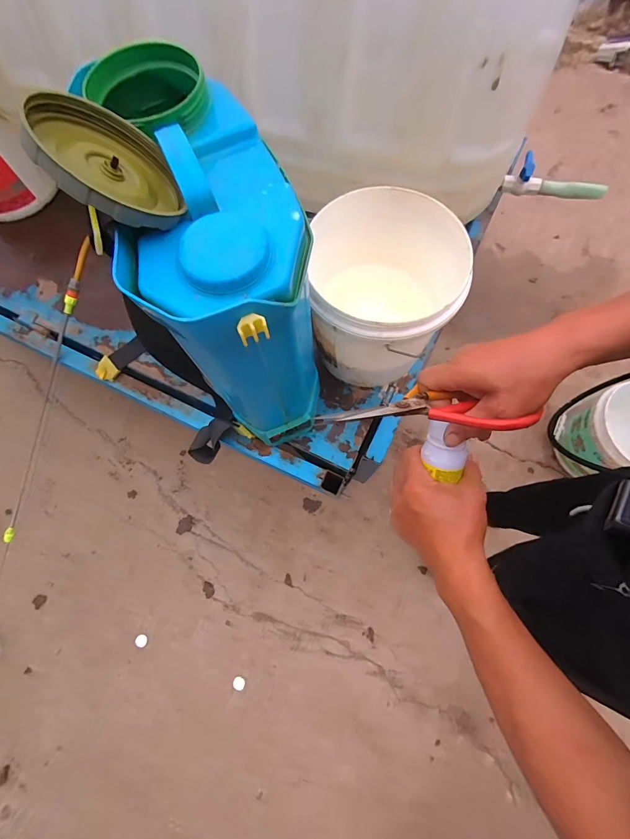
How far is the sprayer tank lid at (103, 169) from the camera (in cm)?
33.4
